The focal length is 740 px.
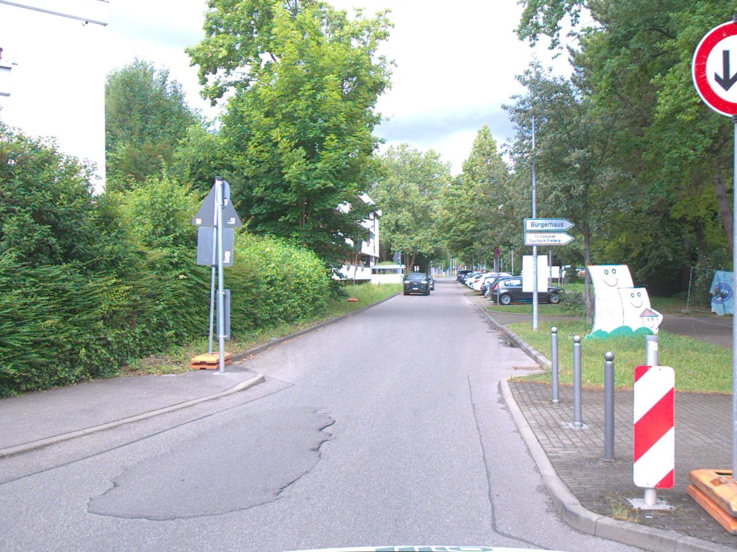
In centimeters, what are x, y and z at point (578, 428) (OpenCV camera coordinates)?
(219, 152, 768)

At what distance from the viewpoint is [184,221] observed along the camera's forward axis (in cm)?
1430

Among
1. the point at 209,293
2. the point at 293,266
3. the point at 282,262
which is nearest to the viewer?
the point at 209,293

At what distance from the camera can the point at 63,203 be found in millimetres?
10012

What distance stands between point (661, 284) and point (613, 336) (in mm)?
33546

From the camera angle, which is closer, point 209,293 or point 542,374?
point 542,374

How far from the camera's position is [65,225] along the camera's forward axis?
1016 cm

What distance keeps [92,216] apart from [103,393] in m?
2.68

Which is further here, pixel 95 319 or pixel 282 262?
pixel 282 262

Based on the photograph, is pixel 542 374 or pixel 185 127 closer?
pixel 542 374

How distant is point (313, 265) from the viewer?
24640mm

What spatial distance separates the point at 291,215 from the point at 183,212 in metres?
14.3

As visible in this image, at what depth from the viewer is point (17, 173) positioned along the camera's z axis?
32.6 feet

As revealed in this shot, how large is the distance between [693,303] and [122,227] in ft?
104

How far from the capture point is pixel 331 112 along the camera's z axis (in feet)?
87.3

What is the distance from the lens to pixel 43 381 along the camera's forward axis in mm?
9845

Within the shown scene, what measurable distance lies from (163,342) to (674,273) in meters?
35.1

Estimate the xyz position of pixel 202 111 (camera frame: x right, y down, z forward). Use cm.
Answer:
(-672, -636, 3036)

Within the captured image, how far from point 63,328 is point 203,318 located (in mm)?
4503

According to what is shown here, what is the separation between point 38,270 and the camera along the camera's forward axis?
9847mm

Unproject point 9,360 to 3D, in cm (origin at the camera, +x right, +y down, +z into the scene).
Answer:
(-435, 98, 919)

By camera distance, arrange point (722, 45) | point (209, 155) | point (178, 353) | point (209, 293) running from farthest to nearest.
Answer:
point (209, 155), point (209, 293), point (178, 353), point (722, 45)

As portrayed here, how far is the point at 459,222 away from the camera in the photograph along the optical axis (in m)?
60.3
